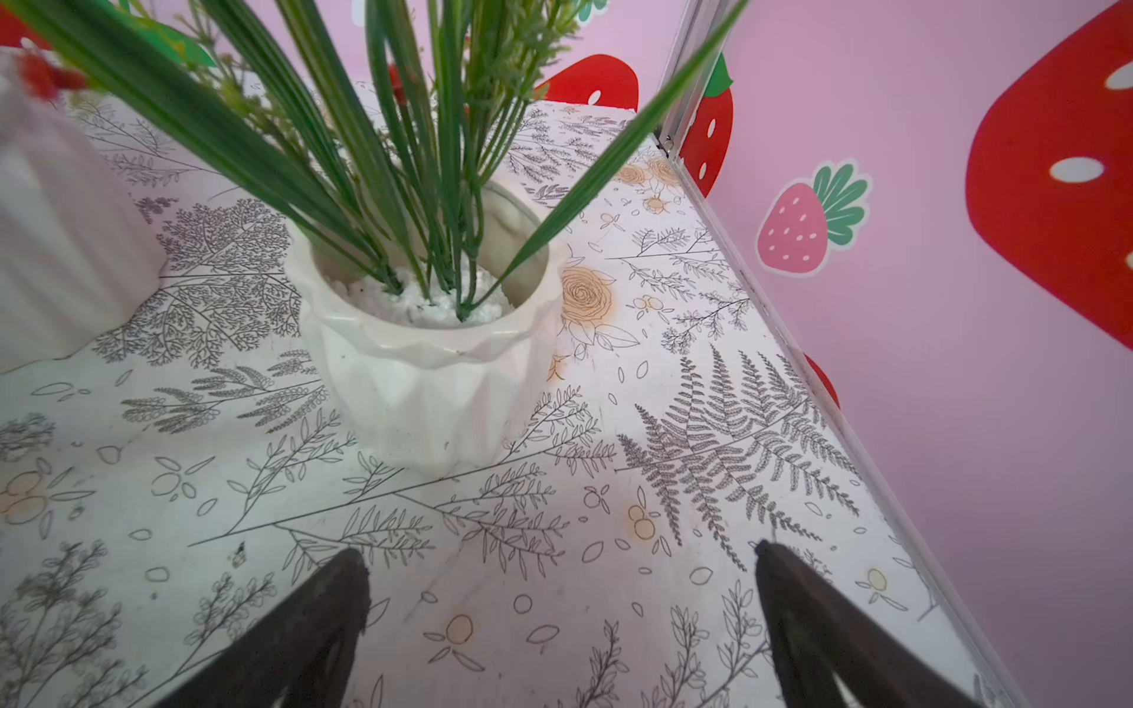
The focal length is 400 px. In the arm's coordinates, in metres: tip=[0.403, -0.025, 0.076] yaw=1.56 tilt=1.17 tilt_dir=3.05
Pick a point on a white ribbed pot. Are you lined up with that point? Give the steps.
White ribbed pot: at (434, 392)
Going straight down, the gripper lands at: (527, 617)
Gap right in the picture ≈ -0.038 m
Gap up in the picture ≈ 0.043 m
Picture right, in the arm's axes = (cos(yaw), sin(yaw)) = (cos(1.56), sin(1.56)) = (0.011, 1.000)
Picture up, in the arm's axes = (-sin(yaw), cos(yaw)) = (-1.000, 0.011)
Move = gap right × picture right + gap up × picture up = -0.038 × (0.011, 1.000) + 0.043 × (-1.000, 0.011) = (-0.043, -0.038) m
Goal = tip + move = (0.403, -0.025) + (-0.043, -0.038) = (0.360, -0.063) m
Length of the move = √((-0.043)² + (-0.038)²) = 0.057 m
Lined up (within 0.02 m)? 0.057 ≥ 0.02, so no
